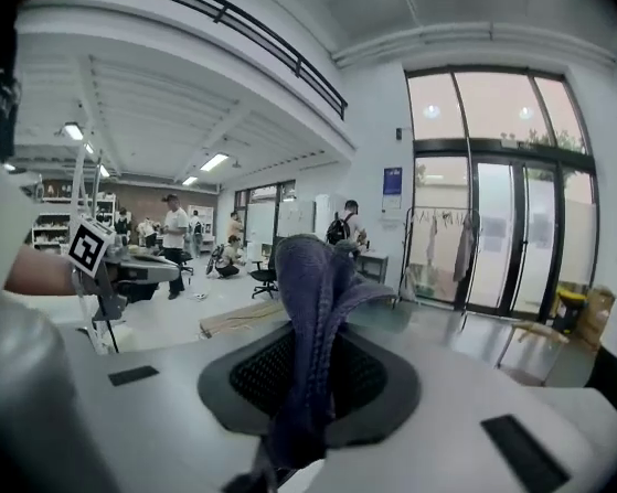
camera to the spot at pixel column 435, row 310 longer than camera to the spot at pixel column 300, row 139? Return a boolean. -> False
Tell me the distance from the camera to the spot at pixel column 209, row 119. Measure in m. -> 1.89 metres
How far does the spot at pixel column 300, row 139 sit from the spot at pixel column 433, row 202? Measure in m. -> 2.41 metres
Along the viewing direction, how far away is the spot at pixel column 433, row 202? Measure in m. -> 2.17 metres
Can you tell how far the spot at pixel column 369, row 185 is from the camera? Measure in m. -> 2.57 metres
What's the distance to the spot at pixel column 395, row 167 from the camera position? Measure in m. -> 2.29 metres
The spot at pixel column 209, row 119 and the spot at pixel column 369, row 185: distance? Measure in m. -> 2.71 metres
